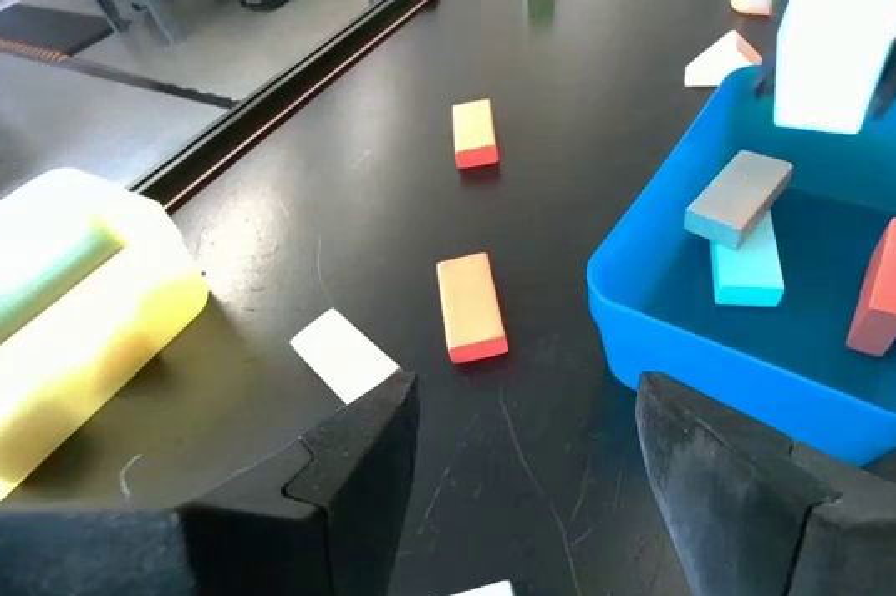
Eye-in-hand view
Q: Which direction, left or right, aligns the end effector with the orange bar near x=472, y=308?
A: Left.
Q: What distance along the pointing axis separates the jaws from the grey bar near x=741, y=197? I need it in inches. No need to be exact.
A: About 7 inches.
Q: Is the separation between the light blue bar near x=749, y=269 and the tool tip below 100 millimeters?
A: No.
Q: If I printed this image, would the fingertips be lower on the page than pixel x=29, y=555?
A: No.
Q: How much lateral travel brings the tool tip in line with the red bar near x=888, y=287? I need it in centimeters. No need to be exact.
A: 16 centimeters to the right.
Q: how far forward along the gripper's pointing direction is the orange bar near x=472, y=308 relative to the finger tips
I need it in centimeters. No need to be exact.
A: About 16 centimeters.
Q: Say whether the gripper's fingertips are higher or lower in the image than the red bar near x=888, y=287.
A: Lower.
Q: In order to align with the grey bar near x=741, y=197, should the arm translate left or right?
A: Right.
